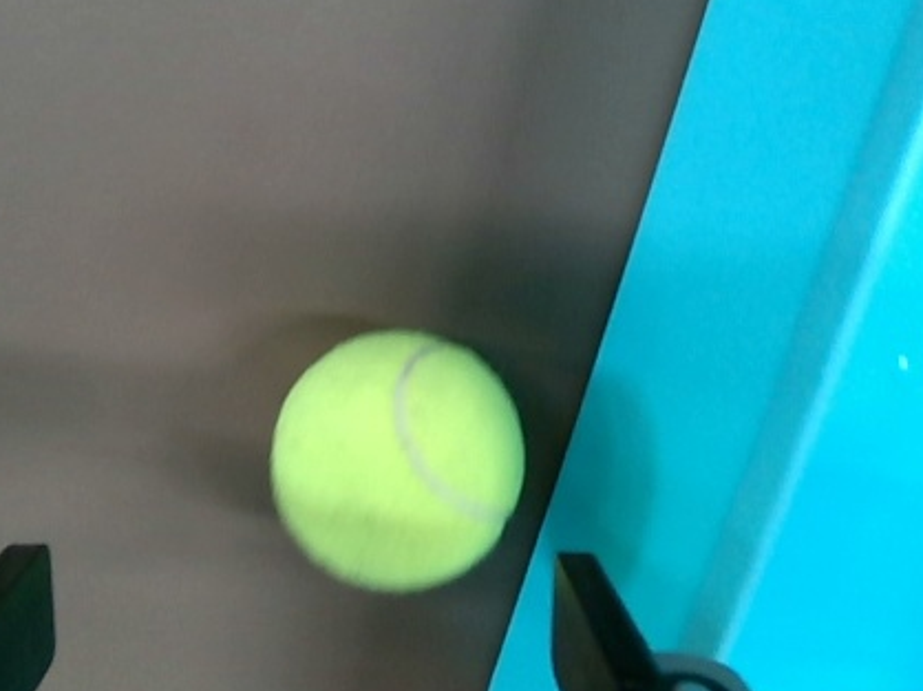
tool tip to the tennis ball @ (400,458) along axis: 5.2 centimeters
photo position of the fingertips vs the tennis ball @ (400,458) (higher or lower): Lower
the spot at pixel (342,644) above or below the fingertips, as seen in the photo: Below
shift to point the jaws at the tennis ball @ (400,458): Right 2.0 centimeters, then up 0.4 centimeters
